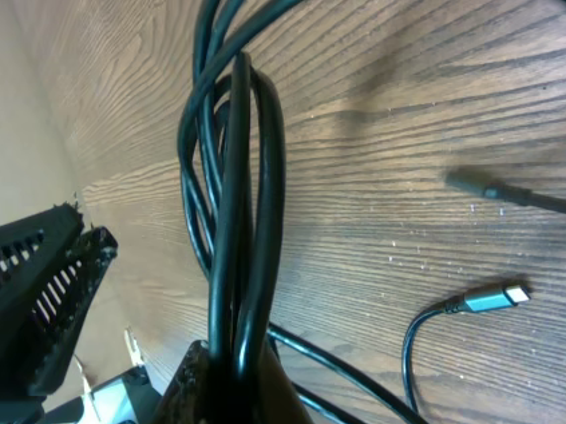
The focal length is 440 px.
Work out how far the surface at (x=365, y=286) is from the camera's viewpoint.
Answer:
approx. 0.280 m
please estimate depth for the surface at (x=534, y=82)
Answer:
approx. 0.171 m
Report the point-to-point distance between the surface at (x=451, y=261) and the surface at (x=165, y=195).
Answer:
approx. 0.340 m
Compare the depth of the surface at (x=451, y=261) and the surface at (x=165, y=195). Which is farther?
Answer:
the surface at (x=165, y=195)
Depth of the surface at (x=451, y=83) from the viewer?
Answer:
approx. 0.195 m
